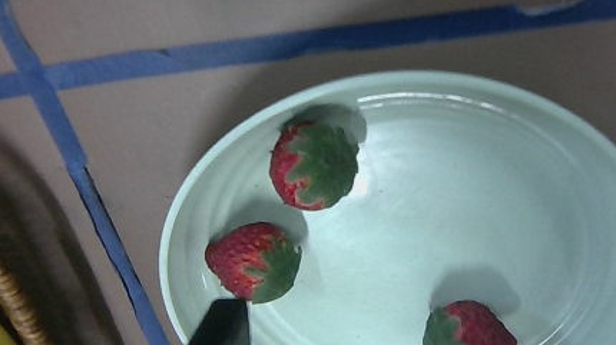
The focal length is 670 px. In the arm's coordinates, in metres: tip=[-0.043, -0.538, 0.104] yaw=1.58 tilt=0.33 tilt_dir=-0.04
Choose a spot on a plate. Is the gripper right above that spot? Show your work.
Plate: pixel (490, 196)
Going straight down, the gripper lands at: (441, 125)
Gap right in the picture: about 0.020 m
Gap up in the picture: about -0.034 m
Picture right, in the arm's axes = (cos(yaw), sin(yaw)) = (cos(1.58), sin(1.58)) = (-0.009, 1.000)
Picture up, in the arm's axes = (-sin(yaw), cos(yaw)) = (-1.000, -0.009)
Move = gap right * picture right + gap up * picture up = 0.020 * (-0.009, 1.000) + (-0.034) * (-1.000, -0.009) = (0.034, 0.020) m
Goal = tip + move = (-0.043, -0.538) + (0.034, 0.020) = (-0.009, -0.518) m
Length of the move = sqrt(0.034^2 + 0.020^2) = 0.039 m
Lined up (within 0.02 m)? 0.039 >= 0.02, so no
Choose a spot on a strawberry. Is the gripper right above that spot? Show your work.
Strawberry: pixel (467, 339)
Going straight down, the gripper lands at: (441, 125)
Gap right in the picture: about 0.012 m
Gap up in the picture: about -0.096 m
Picture right, in the arm's axes = (cos(yaw), sin(yaw)) = (cos(1.58), sin(1.58)) = (-0.009, 1.000)
Picture up, in the arm's axes = (-sin(yaw), cos(yaw)) = (-1.000, -0.009)
Move = gap right * picture right + gap up * picture up = 0.012 * (-0.009, 1.000) + (-0.096) * (-1.000, -0.009) = (0.096, 0.013) m
Goal = tip + move = (-0.043, -0.538) + (0.096, 0.013) = (0.053, -0.525) m
Length of the move = sqrt(0.096^2 + 0.013^2) = 0.097 m
Lined up (within 0.02 m)? 0.097 >= 0.02, so no
